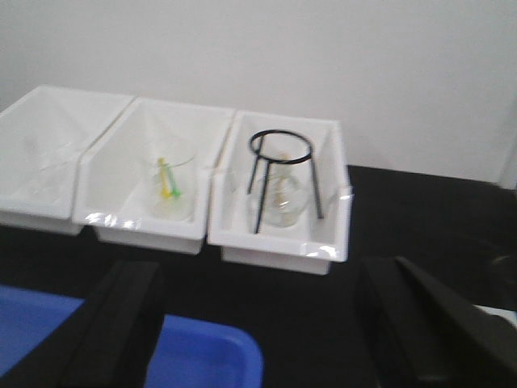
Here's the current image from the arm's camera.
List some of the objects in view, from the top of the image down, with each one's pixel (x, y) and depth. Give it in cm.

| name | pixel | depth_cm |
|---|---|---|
| white plastic bin | [44, 135] | 62.0 |
| clear plastic container | [187, 158] | 64.2 |
| white plastic bin | [113, 196] | 53.9 |
| white plastic bin | [310, 246] | 44.6 |
| blue plastic tray | [190, 353] | 39.2 |

